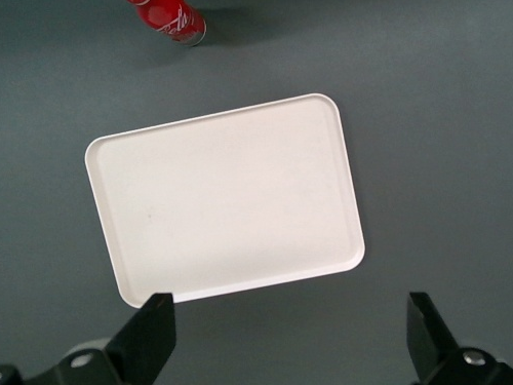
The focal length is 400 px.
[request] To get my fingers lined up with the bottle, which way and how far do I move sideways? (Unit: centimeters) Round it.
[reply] 16 centimetres left
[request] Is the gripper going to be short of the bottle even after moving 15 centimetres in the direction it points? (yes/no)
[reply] yes
